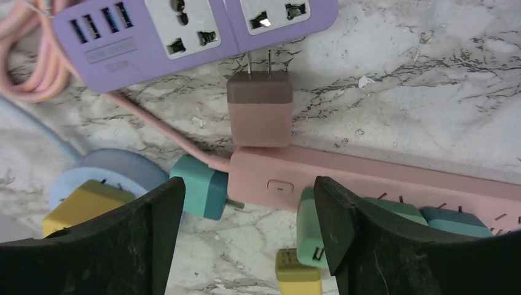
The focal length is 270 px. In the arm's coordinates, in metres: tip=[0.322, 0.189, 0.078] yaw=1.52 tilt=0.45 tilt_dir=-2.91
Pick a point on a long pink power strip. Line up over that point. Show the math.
Long pink power strip: pixel (272, 172)
Spot straight below the gripper: (258, 153)
Gap right in the picture ≈ 0.010 m
Gap up in the picture ≈ -0.014 m
Picture right, in the arm's axes = (cos(yaw), sin(yaw)) = (cos(1.52), sin(1.52)) = (0.051, 0.999)
Picture up, in the arm's axes = (-sin(yaw), cos(yaw)) = (-0.999, 0.051)
Move = gap right · picture right + gap up · picture up = 0.010 · (0.051, 0.999) + (-0.014) · (-0.999, 0.051) = (0.014, 0.009) m
Goal = tip + move = (0.322, 0.189) + (0.014, 0.009) = (0.336, 0.198) m
Length of the move = √(0.014² + 0.009²) = 0.017 m
Lined up to begin with (within 0.02 m)? 0.017 < 0.02, so yes
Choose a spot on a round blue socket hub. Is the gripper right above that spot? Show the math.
Round blue socket hub: pixel (113, 166)
Spot straight below the gripper: (258, 153)
Gap right in the picture ≈ -0.115 m
Gap up in the picture ≈ -0.020 m
Picture right, in the arm's axes = (cos(yaw), sin(yaw)) = (cos(1.52), sin(1.52)) = (0.051, 0.999)
Picture up, in the arm's axes = (-sin(yaw), cos(yaw)) = (-0.999, 0.051)
Move = gap right · picture right + gap up · picture up = -0.115 · (0.051, 0.999) + (-0.020) · (-0.999, 0.051) = (0.014, -0.116) m
Goal = tip + move = (0.322, 0.189) + (0.014, -0.116) = (0.336, 0.073) m
Length of the move = √(0.014² + (-0.116)²) = 0.117 m
Lined up (within 0.02 m)? 0.117 ≥ 0.02, so no
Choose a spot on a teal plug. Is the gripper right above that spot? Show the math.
Teal plug: pixel (205, 179)
Spot straight below the gripper: (258, 153)
Gap right in the picture ≈ -0.041 m
Gap up in the picture ≈ -0.026 m
Picture right, in the arm's axes = (cos(yaw), sin(yaw)) = (cos(1.52), sin(1.52)) = (0.051, 0.999)
Picture up, in the arm's axes = (-sin(yaw), cos(yaw)) = (-0.999, 0.051)
Move = gap right · picture right + gap up · picture up = -0.041 · (0.051, 0.999) + (-0.026) · (-0.999, 0.051) = (0.024, -0.042) m
Goal = tip + move = (0.322, 0.189) + (0.024, -0.042) = (0.346, 0.147) m
Length of the move = √(0.024² + (-0.042)²) = 0.048 m
Lined up (within 0.02 m)? 0.048 ≥ 0.02, so no
